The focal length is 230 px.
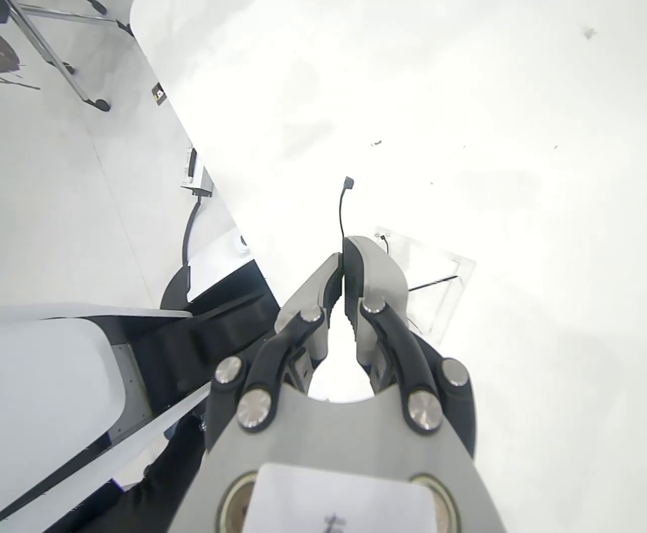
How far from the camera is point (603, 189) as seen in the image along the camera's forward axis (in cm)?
19.7

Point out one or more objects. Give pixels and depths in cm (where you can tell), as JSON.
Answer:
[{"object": "zip tie", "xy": [340, 211]}, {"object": "tray", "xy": [428, 288], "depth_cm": 23.7}]

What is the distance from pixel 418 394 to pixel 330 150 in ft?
0.880

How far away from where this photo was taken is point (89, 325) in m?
0.285

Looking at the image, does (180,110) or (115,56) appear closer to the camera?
(180,110)

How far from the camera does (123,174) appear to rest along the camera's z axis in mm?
1352

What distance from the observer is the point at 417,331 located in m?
0.239

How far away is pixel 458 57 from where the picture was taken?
0.769 ft

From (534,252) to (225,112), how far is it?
0.409 m

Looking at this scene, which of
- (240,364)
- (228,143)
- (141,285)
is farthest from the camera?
(141,285)

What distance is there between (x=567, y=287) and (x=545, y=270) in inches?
0.88

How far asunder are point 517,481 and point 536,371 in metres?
0.106

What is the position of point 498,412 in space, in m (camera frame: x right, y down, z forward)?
(0.150, 0.157, 0.217)

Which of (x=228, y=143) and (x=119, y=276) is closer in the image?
(x=228, y=143)

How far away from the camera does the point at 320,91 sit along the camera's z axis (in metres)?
0.278

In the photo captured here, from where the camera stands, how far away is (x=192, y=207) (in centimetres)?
118.8

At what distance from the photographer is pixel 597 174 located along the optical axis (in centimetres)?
19.9

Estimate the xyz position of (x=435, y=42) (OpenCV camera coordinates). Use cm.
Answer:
(10.0, -22.2, 24.1)
